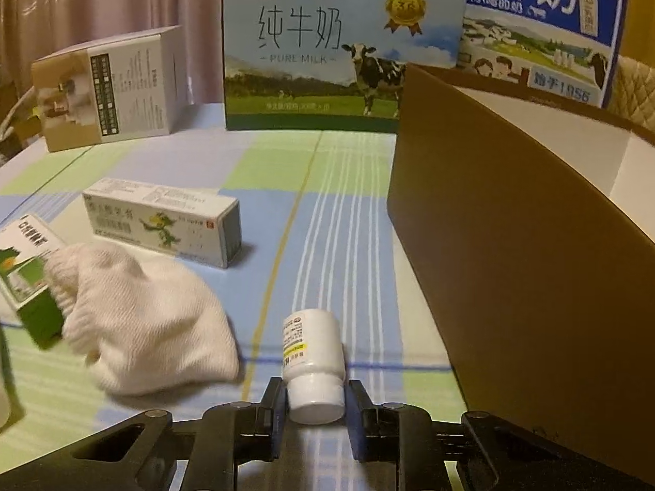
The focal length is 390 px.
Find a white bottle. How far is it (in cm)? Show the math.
Location: (311, 343)
Edges: (313, 309), (313, 424)
Size in the image = 424 - 309 = 115 px
Real size ~ 4.6 cm
Distance from the camera = focal length * real size / size in the image = 390 * 4.6 / 115 = 15.6 cm
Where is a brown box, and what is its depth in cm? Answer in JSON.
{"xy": [573, 331], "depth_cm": 9.4}
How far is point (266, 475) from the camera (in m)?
0.145
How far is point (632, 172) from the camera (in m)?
0.259
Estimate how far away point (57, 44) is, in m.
1.015
